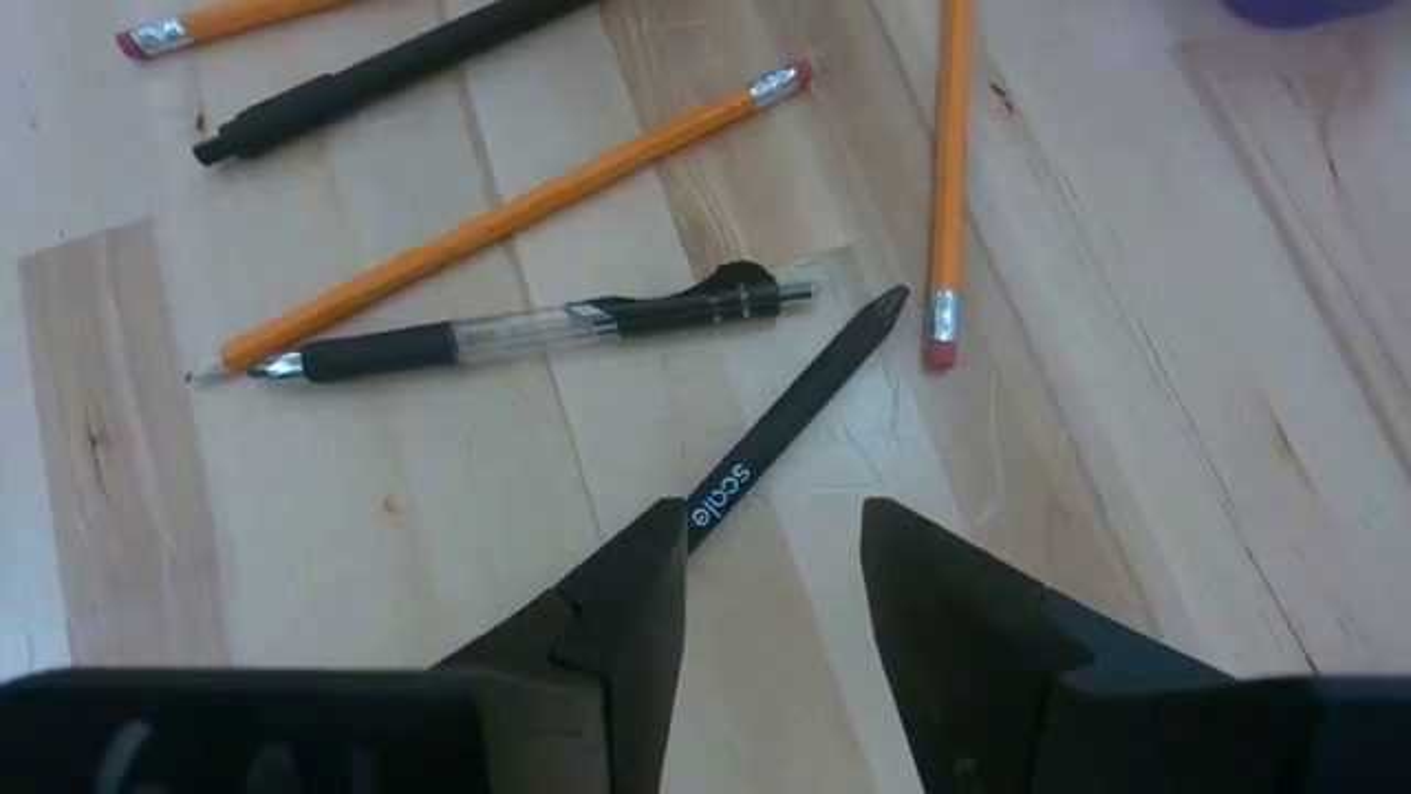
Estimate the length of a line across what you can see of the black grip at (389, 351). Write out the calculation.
Physical span: about 3.9 cm
Endpoints: (302, 365), (455, 342)
Span in the image = sqrt((455 - 302)^2 + (365 - 342)^2) = 155 px
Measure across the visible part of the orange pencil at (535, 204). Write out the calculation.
Physical span: about 18.8 cm
Endpoints: (188, 379), (810, 67)
Span in the image = sqrt((810 - 188)^2 + (379 - 67)^2) = 696 px
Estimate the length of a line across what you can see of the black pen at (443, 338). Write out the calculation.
Physical span: about 14.3 cm
Endpoints: (251, 369), (800, 282)
Span in the image = sqrt((800 - 251)^2 + (369 - 282)^2) = 556 px
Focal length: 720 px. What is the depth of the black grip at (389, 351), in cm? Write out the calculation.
Distance from the camera = focal length * physical span / span in the image = 720 * 3.9 / 155 = 18.1 cm
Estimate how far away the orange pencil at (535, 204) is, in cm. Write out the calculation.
Distance from the camera = focal length * physical span / span in the image = 720 * 18.8 / 696 = 19.4 cm
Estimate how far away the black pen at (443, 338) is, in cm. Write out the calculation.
Distance from the camera = focal length * physical span / span in the image = 720 * 14.3 / 556 = 18.5 cm
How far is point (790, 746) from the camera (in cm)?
16.6
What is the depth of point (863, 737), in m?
0.166
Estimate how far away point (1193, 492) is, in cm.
17.8
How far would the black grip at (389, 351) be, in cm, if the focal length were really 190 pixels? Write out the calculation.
Distance from the camera = focal length * physical span / span in the image = 190 * 3.9 / 155 = 4.8 cm
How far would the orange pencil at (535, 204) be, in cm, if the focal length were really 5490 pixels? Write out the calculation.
Distance from the camera = focal length * physical span / span in the image = 5490 * 18.8 / 696 = 148.3 cm
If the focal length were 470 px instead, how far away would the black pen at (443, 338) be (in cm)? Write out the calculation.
Distance from the camera = focal length * physical span / span in the image = 470 * 14.3 / 556 = 12.1 cm
